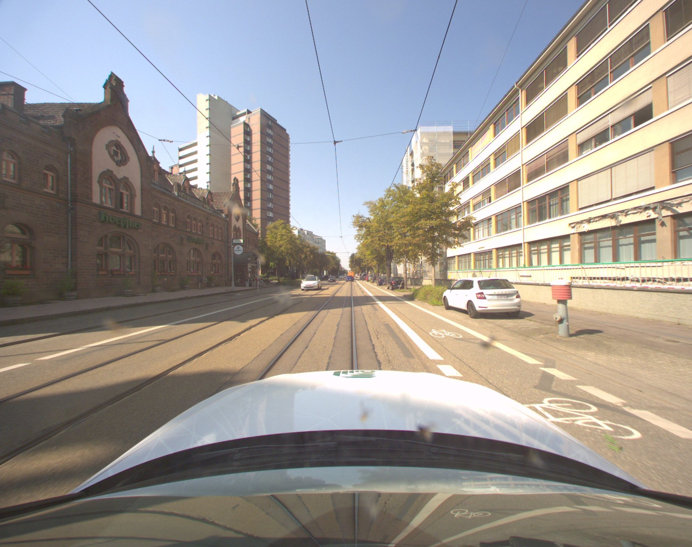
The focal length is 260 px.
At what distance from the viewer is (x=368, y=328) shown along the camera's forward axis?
745 centimetres

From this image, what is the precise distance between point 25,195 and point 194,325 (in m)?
11.9

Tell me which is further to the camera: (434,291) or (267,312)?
(434,291)

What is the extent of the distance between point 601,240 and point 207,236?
3419 cm

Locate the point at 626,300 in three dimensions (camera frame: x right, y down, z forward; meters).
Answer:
(8.99, 0.91, 8.43)

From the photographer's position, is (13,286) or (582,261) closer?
(13,286)

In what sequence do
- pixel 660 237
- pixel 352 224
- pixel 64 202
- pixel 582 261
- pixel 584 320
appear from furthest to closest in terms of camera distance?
pixel 352 224
pixel 582 261
pixel 660 237
pixel 64 202
pixel 584 320

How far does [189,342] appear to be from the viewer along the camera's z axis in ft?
20.0

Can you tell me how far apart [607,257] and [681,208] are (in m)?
5.39

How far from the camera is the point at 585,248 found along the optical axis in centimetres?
2049

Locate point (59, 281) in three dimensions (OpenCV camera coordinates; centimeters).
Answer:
(-1495, 51, 1328)

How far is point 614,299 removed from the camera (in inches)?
347

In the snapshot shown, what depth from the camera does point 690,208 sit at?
13660 mm

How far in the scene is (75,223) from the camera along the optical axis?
13.9 m

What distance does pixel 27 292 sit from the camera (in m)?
11.5

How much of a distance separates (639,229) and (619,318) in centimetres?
1384

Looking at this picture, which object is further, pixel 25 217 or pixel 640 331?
pixel 25 217

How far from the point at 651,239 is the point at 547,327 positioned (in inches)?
623

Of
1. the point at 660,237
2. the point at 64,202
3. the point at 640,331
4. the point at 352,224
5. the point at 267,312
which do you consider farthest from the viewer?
the point at 352,224

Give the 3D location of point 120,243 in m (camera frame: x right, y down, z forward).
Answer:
(-14.94, -1.81, 16.78)

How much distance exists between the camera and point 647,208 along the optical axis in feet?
51.3

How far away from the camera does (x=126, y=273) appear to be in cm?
1694

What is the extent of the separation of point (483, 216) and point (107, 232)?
38170mm
